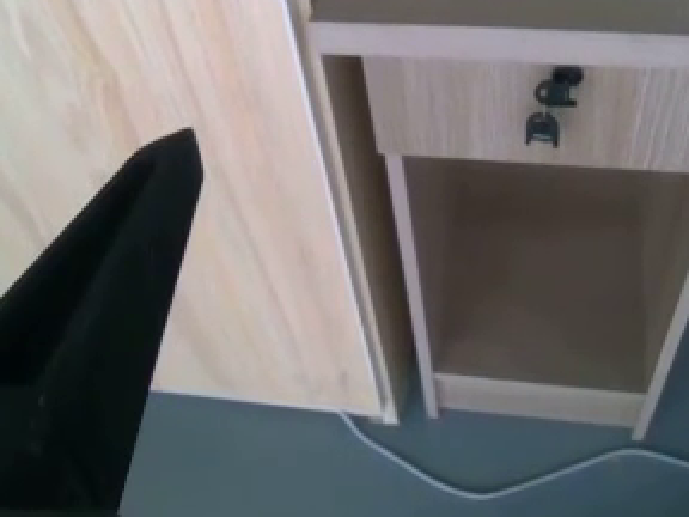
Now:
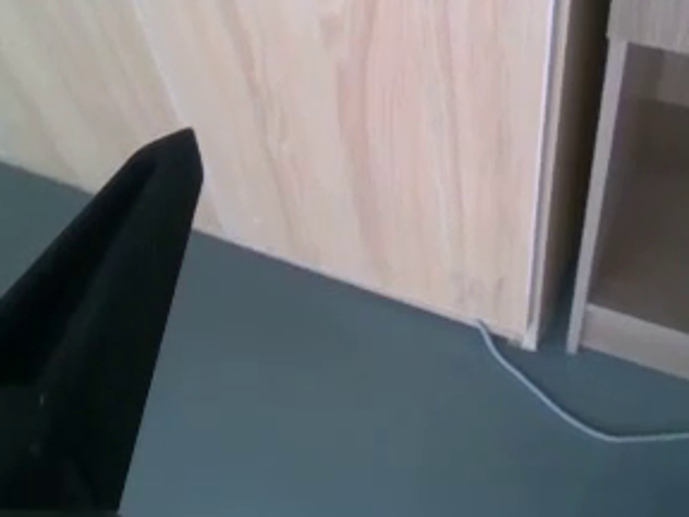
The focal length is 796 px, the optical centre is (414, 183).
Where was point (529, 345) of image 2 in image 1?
[391, 420]
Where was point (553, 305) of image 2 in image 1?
[403, 380]
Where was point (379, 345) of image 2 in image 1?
[240, 454]
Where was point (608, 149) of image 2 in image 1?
[411, 244]
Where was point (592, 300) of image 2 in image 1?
[438, 370]
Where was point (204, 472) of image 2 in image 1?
out of view
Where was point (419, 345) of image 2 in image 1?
[282, 445]
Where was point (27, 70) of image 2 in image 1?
out of view
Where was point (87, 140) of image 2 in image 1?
out of view
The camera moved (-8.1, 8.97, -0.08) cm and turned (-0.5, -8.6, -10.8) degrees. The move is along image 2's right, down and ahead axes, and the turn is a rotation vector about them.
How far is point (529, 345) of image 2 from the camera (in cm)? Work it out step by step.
Match in image 1: (391, 420)
Lens distortion: small
Without the rotation = (391, 420) rotated by (0.5, 8.6, 10.8) degrees = (467, 416)
Parallax in y = 416 − 345 = 71 px
Pixels from centre = 416 − 183 = 233 px
Depth = (focal length × move down − pixels from centre × move ahead) / parallax = (796 × 8.97 − 233 × (-0.08)) / 71 = (7140.12 − (-18.64)) / 71 = 7158.76 / 71 = 100.8 cm
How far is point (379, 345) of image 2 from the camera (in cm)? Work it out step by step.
Match in image 1: (240, 454)
Lens distortion: small
Without the rotation = (240, 454) rotated by (0.5, 8.6, 10.8) degrees = (316, 414)
Parallax in y = 414 − 345 = 69 px
Pixels from centre = 414 − 183 = 231 px
Depth = (focal length × move down − pixels from centre × move ahead) / parallax = (796 × 8.97 − 231 × (-0.08)) / 69 = (7140.12 − (-18.48)) / 69 = 7158.6 / 69 = 103.7 cm
